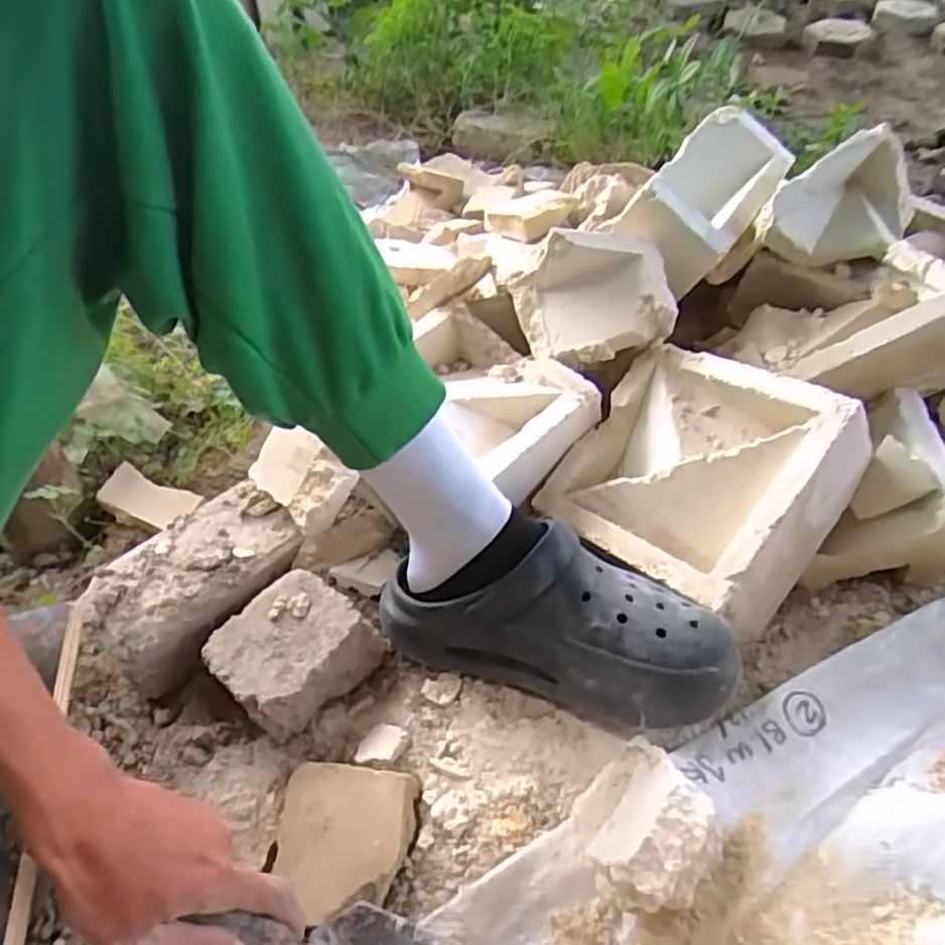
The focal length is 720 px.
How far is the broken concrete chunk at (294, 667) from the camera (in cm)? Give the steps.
Edges: (235, 701), (353, 602)
Actual span: about 12.2 cm
Span in pixels = sqrt((353 - 235)^2 + (701 - 602)^2) = 154 px
Distance = focal length * actual span / span in pixels = 720 * 12.2 / 154 = 57.0 cm
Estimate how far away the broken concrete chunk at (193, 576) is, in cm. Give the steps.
Edges: (110, 660), (271, 498)
Actual span: about 19.8 cm
Span in pixels = sqrt((271 - 110)^2 + (660 - 498)^2) = 228 px
Distance = focal length * actual span / span in pixels = 720 * 19.8 / 228 = 62.5 cm
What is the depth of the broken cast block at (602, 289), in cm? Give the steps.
Edges: (511, 298), (674, 299)
Actual span: about 15.3 cm
Span in pixels = sqrt((674 - 511)^2 + (299 - 298)^2) = 163 px
Distance = focal length * actual span / span in pixels = 720 * 15.3 / 163 = 67.6 cm
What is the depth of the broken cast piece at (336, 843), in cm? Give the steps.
Edges: (320, 762), (320, 923)
Actual span: about 10.9 cm
Span in pixels = 923 - 762 = 161 px
Distance = focal length * actual span / span in pixels = 720 * 10.9 / 161 = 48.7 cm
